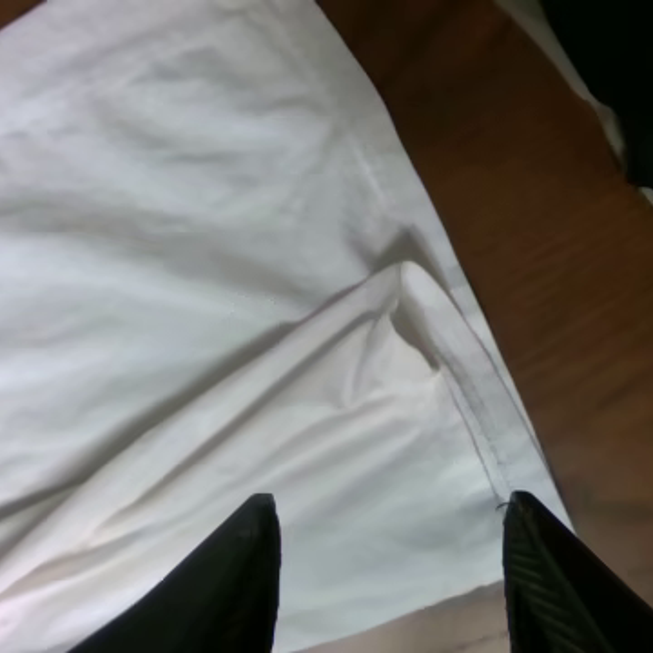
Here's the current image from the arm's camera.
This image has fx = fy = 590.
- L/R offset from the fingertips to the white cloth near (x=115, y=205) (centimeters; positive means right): -11.9
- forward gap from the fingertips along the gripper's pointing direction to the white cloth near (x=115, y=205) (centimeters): 17.7
